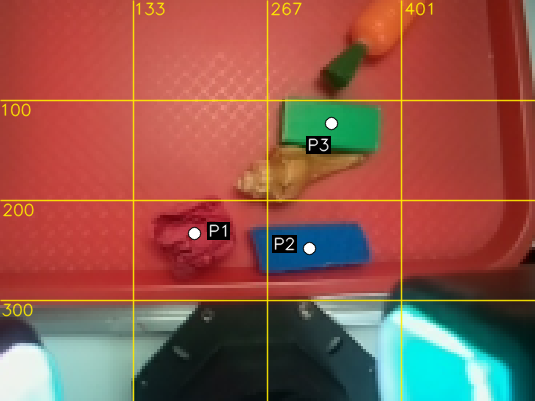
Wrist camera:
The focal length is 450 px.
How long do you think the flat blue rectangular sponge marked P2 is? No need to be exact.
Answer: around 3 inches
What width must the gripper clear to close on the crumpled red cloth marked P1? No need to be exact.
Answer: around 2 inches
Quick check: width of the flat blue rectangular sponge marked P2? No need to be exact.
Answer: around 1 inch
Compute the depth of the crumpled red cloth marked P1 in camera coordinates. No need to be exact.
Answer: around 10 inches
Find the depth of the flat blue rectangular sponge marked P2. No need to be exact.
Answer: around 11 inches
